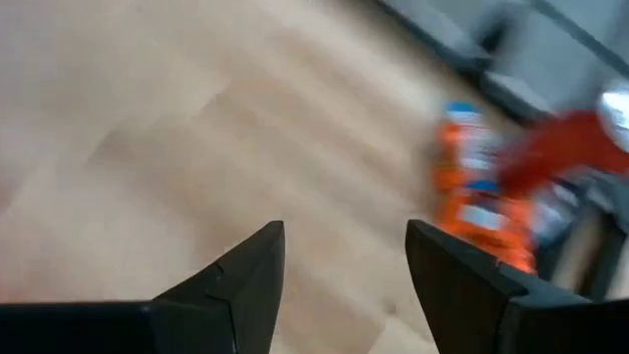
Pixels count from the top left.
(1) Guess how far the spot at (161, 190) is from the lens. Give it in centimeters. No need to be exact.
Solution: About 28 centimeters.
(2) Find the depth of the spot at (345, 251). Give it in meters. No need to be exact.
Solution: About 0.29 meters.
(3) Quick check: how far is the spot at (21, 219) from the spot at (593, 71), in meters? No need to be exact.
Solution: About 0.58 meters.
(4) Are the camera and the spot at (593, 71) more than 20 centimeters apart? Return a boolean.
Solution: True
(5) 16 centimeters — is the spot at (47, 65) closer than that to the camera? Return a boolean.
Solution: False
